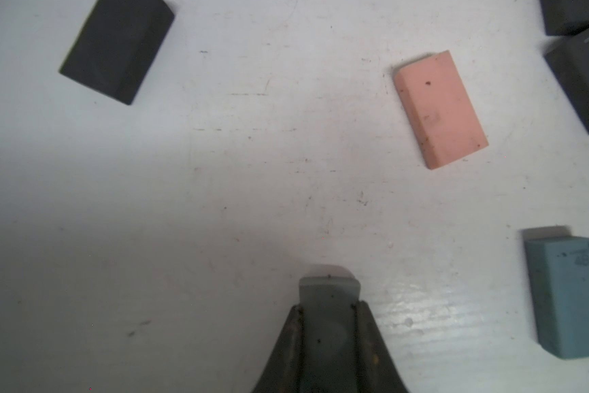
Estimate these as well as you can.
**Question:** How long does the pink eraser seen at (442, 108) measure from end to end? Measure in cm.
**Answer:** about 4.3 cm

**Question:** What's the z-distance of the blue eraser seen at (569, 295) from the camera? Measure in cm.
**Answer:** about 9.5 cm

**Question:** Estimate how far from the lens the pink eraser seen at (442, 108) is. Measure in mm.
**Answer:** about 98 mm

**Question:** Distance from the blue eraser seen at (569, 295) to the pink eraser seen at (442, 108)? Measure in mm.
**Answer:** about 90 mm

